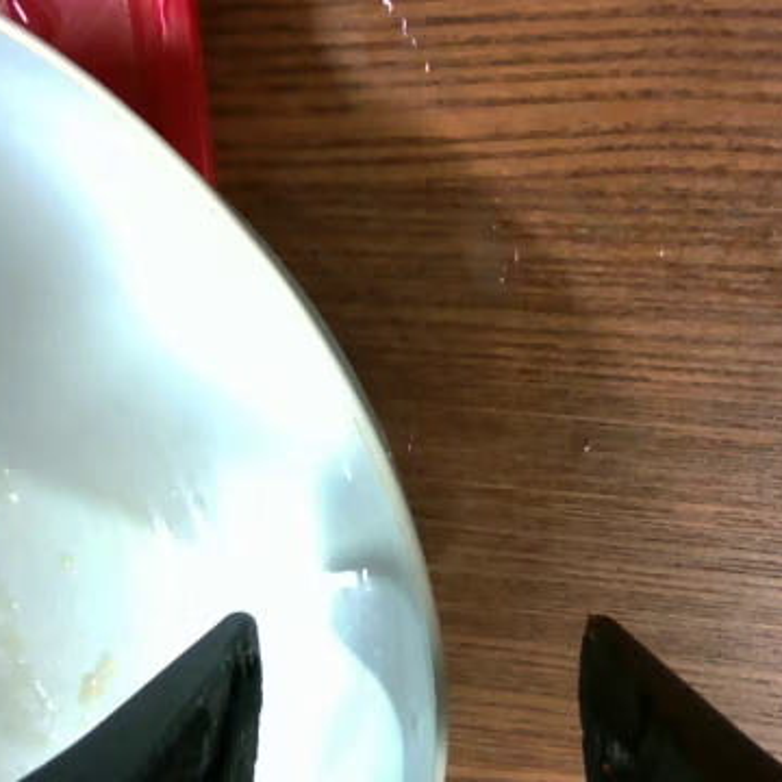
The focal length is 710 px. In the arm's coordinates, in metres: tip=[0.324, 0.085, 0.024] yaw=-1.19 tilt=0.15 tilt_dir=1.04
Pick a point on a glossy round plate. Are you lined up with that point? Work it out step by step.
Glossy round plate: at (61, 465)
Spot straight below the gripper: (427, 585)
Gap right in the image ≈ -0.064 m
Gap up in the image ≈ 0.013 m
Image right, in the arm's axes = (cos(yaw), sin(yaw)) = (cos(-1.19), sin(-1.19)) = (0.372, -0.928)
Image up, in the arm's axes = (-sin(yaw), cos(yaw)) = (0.928, 0.372)
Move = gap right · image right + gap up · image up = -0.064 · (0.372, -0.928) + 0.013 · (0.928, 0.372) = (-0.012, 0.064) m
New position = tip + move = (0.324, 0.085) + (-0.012, 0.064) = (0.312, 0.149) m
Distance to move = √((-0.012)² + 0.064²) = 0.065 m
Lined up (within 0.02 m)? 0.065 ≥ 0.02, so no
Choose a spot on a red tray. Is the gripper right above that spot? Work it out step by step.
Red tray: at (129, 40)
Spot straight below the gripper: (427, 585)
Gap right in the image ≈ -0.047 m
Gap up in the image ≈ 0.080 m
Image right, in the arm's axes = (cos(yaw), sin(yaw)) = (cos(-1.19), sin(-1.19)) = (0.372, -0.928)
Image up, in the arm's axes = (-sin(yaw), cos(yaw)) = (0.928, 0.372)
Move = gap right · image right + gap up · image up = -0.047 · (0.372, -0.928) + 0.080 · (0.928, 0.372) = (0.057, 0.073) m
New position = tip + move = (0.324, 0.085) + (0.057, 0.073) = (0.381, 0.158) m
Distance to move = √(0.057² + 0.073²) = 0.093 m
Lined up (within 0.02 m)? 0.093 ≥ 0.02, so no
